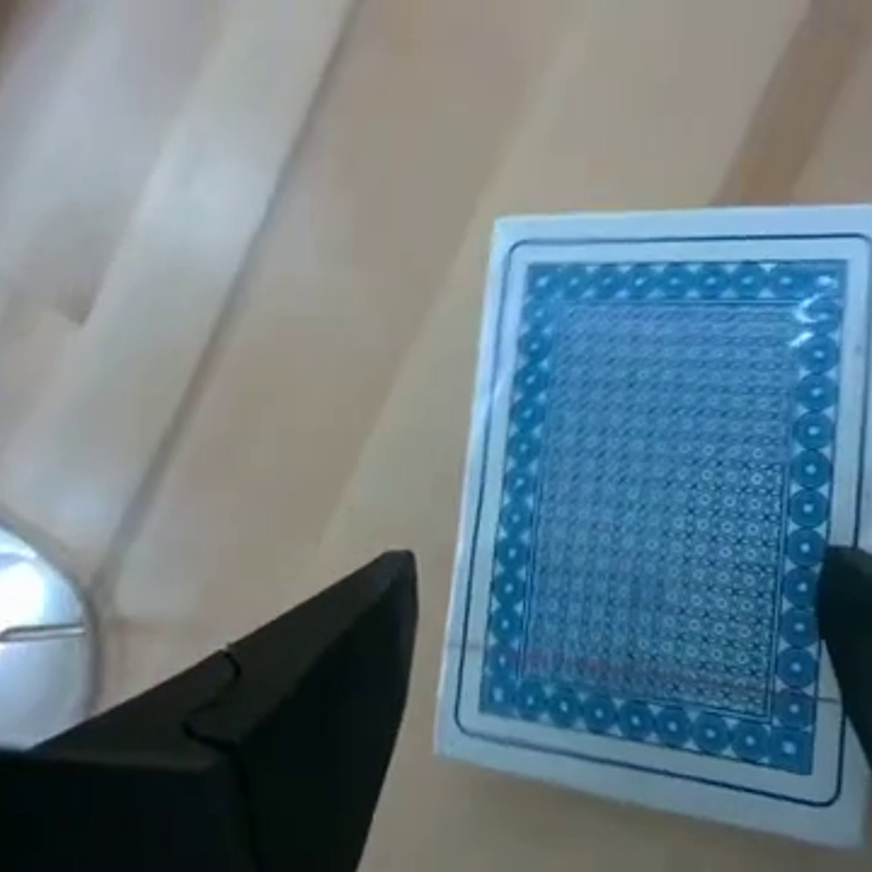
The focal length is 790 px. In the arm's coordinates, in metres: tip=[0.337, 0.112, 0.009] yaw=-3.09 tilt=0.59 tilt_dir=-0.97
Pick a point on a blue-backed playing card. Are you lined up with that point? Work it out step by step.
Blue-backed playing card: pixel (679, 449)
Spot straight below the gripper: (635, 578)
Error right in the picture ≈ 0.007 m
Error up in the picture ≈ 0.019 m
Picture right, in the arm's axes = (cos(yaw), sin(yaw)) = (cos(-3.09), sin(-3.09)) = (-0.999, -0.052)
Picture up, in the arm's axes = (-sin(yaw), cos(yaw)) = (0.052, -0.999)
Move = error right × picture right + error up × picture up = 0.007 × (-0.999, -0.052) + 0.019 × (0.052, -0.999) = (-0.006, -0.019) m
Target = tip + move = (0.337, 0.112) + (-0.006, -0.019) = (0.331, 0.093) m
Length of the move = √((-0.006)² + (-0.019)²) = 0.01992 m
Lined up (within 0.02 m)? 0.01992 < 0.02, so yes
